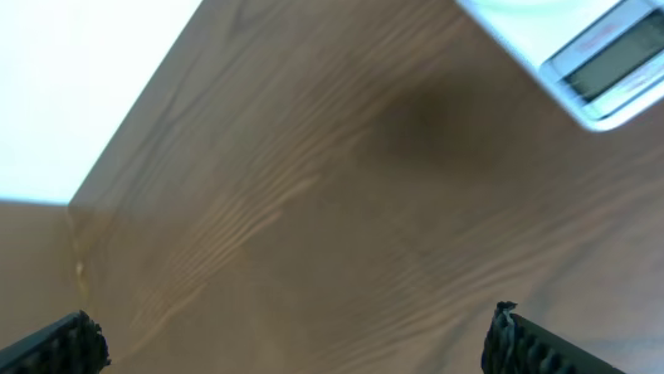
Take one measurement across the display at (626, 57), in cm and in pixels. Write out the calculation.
True span ≈ 2.2 cm
Opposite edges: (615, 41), (635, 68)
Span in the image = √((635 - 615)² + (68 - 41)²) = 34 px
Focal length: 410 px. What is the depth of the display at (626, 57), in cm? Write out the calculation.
Distance = focal length × true span / span in the image = 410 × 2.2 / 34 = 26.5 cm
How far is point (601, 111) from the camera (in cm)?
26.5
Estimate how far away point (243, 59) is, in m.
0.517
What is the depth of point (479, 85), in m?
0.332
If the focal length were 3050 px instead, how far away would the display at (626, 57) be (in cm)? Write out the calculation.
Distance = focal length × true span / span in the image = 3050 × 2.2 / 34 = 197.4 cm
